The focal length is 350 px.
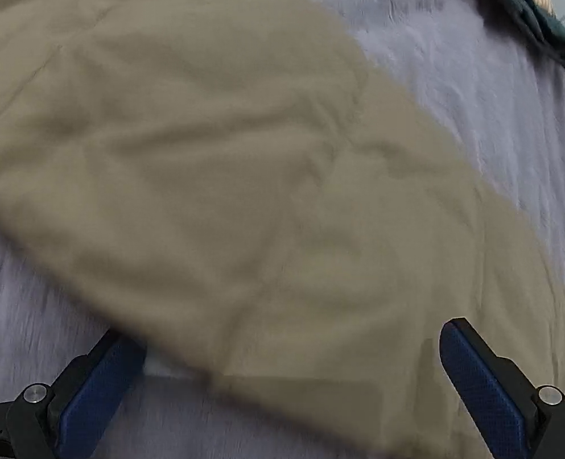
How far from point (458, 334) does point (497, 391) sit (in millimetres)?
27

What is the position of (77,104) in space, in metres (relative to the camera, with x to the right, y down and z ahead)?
(-0.058, -0.035, 0.083)

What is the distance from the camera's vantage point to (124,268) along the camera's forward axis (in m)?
0.081

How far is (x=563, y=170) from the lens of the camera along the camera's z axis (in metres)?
0.392

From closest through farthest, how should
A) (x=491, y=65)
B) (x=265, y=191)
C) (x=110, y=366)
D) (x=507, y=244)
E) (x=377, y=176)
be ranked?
(x=110, y=366) → (x=265, y=191) → (x=377, y=176) → (x=507, y=244) → (x=491, y=65)

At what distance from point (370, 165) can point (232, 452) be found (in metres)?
0.117

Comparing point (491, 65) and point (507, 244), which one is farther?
point (491, 65)

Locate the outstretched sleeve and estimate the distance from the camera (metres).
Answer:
(151, 137), 0.092 metres

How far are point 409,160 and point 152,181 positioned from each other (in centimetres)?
10.5

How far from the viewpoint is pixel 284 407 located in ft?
0.300

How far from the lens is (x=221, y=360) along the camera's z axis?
0.088 metres

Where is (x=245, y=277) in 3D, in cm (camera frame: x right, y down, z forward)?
(-1.0, 1.3, 9.6)

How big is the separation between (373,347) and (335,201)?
0.050m

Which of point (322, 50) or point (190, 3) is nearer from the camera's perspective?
point (190, 3)

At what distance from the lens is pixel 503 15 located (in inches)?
15.97

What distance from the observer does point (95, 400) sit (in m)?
0.075

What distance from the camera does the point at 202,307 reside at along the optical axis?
3.46 inches

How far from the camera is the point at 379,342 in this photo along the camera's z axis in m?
0.106
